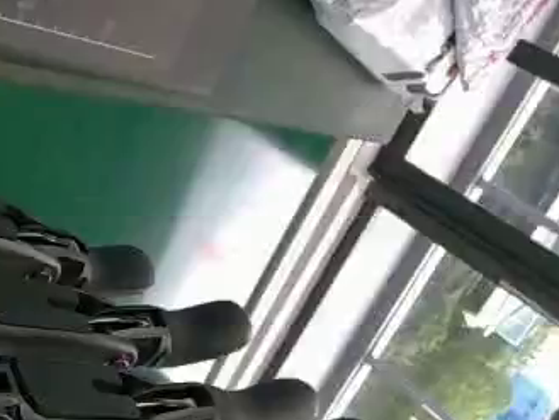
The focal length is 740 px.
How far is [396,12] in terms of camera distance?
476 millimetres

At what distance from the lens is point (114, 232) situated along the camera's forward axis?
1.663 ft

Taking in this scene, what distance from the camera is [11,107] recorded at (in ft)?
1.153

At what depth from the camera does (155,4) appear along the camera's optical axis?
0.337 metres

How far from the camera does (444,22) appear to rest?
1.742 ft

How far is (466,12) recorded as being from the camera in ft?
1.705

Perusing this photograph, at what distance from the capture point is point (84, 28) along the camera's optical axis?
0.310m

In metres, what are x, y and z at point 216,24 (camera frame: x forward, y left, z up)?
(0.385, 0.034, 0.099)

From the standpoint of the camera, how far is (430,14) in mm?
508

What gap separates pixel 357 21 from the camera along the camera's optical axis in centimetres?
45.8
